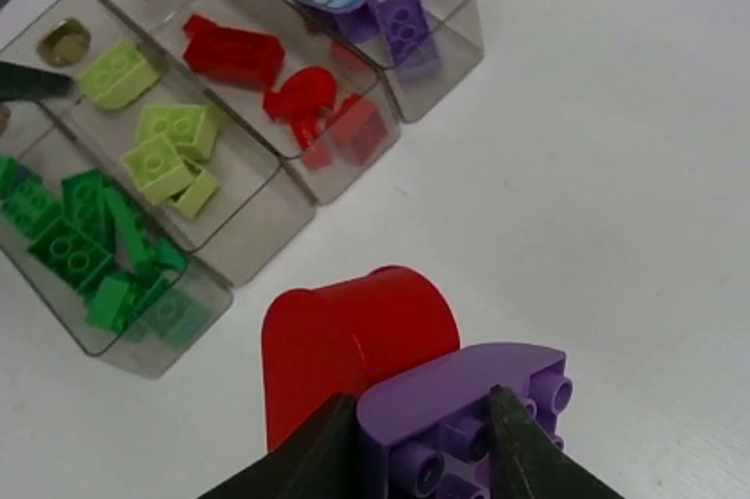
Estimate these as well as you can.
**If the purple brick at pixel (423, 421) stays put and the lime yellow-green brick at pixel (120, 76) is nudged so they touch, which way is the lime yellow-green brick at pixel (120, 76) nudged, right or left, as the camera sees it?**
right

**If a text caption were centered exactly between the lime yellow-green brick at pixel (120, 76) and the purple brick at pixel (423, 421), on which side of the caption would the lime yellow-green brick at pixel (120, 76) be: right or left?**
left

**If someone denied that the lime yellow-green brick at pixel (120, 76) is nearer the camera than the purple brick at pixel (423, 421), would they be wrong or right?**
right

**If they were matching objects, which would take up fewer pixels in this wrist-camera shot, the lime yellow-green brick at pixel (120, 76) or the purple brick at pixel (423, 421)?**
the lime yellow-green brick

